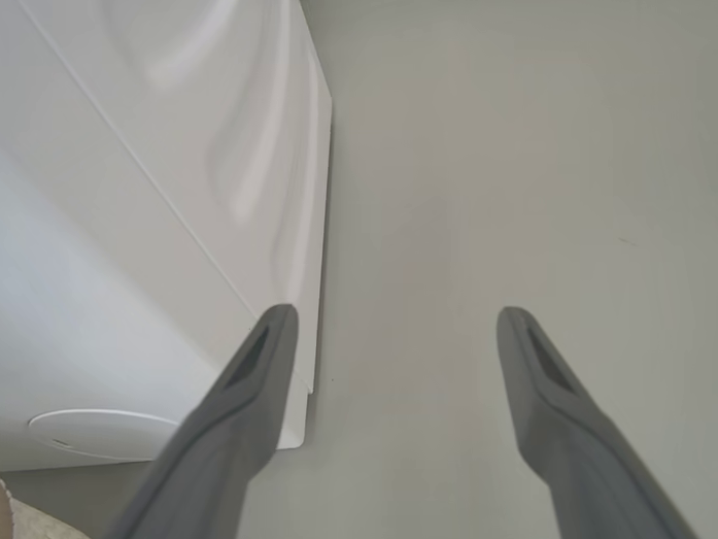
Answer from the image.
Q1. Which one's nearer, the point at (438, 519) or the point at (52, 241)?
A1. the point at (52, 241)

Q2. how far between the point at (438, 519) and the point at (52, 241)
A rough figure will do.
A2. 0.31 meters

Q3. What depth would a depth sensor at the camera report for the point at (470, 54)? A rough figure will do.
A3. 0.69 meters

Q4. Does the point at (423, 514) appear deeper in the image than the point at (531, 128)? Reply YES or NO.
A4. NO

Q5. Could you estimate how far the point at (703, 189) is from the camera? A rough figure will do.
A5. 0.47 meters

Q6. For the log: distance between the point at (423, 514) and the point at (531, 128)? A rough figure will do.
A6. 0.43 meters

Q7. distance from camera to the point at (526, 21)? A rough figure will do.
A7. 0.71 meters

